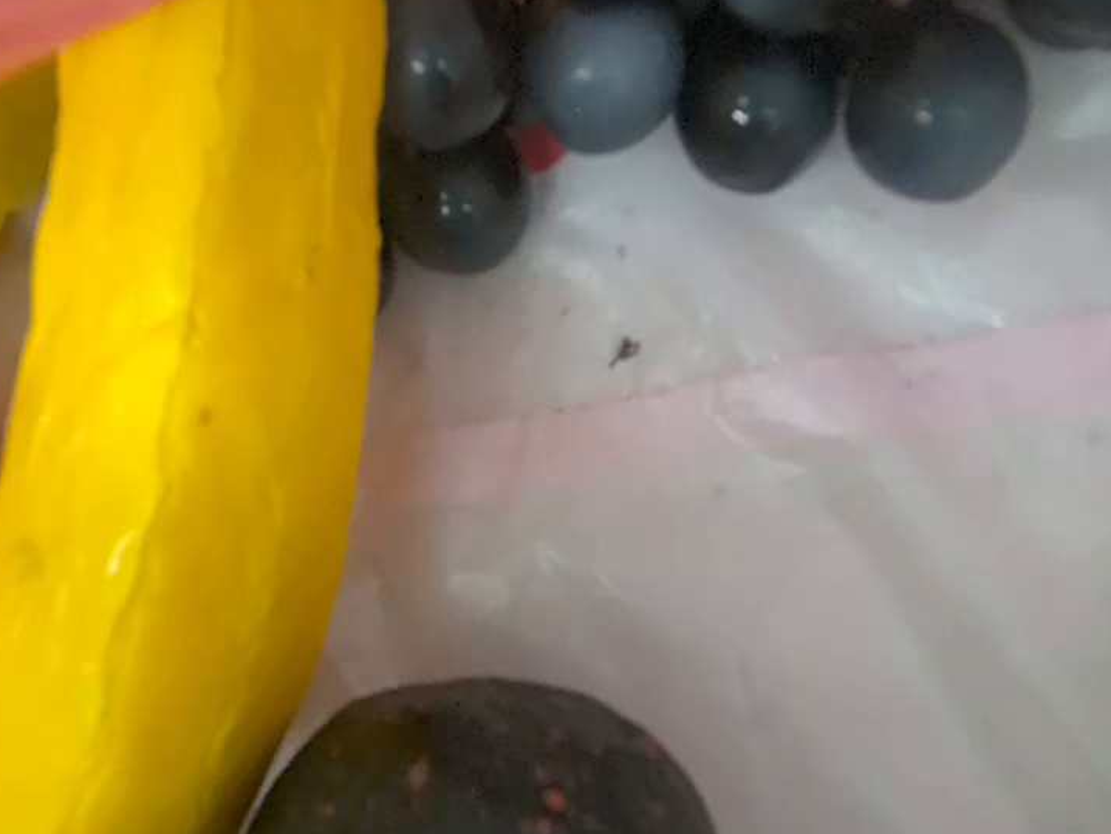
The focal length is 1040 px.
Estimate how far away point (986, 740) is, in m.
0.123
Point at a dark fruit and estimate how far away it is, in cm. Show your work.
Position in the image: (943, 84)
Opposite edges: (910, 24), (967, 195)
Size in pixels = √((967 - 910)² + (195 - 24)²) = 180 px
True size ≈ 1.7 cm
Distance = focal length · true size / size in pixels = 1040 · 1.7 / 180 = 9.8 cm
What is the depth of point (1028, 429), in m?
0.125
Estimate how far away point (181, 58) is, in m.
0.080
